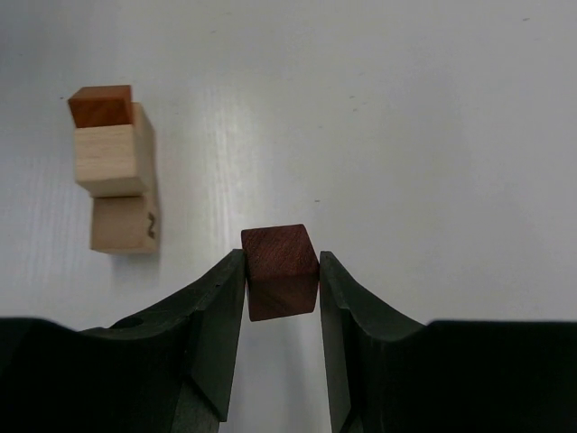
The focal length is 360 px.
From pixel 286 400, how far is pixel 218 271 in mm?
164

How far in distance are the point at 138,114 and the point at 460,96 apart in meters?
0.266

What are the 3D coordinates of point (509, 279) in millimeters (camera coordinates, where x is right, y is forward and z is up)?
(180, 282, -51)

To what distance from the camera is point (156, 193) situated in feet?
0.834

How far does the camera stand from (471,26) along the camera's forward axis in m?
0.328

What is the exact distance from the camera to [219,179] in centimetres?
26.3

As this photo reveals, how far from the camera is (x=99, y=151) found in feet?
0.598

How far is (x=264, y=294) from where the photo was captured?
145 mm

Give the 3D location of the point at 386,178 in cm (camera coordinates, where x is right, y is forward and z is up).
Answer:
(7.9, 28.4, 3.1)

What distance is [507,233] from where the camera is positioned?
11.42 inches

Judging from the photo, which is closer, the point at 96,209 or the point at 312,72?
the point at 96,209

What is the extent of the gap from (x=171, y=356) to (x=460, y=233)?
273 mm

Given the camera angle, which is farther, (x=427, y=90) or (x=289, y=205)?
(x=427, y=90)

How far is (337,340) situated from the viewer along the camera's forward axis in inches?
3.22

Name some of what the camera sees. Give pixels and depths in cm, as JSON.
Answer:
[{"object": "orange-tan block", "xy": [100, 105], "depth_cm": 20.0}, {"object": "pale block", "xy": [109, 161], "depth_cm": 18.2}, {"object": "dark brown block", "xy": [281, 284], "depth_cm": 14.2}]

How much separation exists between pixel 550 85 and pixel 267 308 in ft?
1.163

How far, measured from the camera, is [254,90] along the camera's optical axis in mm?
282

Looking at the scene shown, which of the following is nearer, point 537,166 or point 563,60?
point 537,166
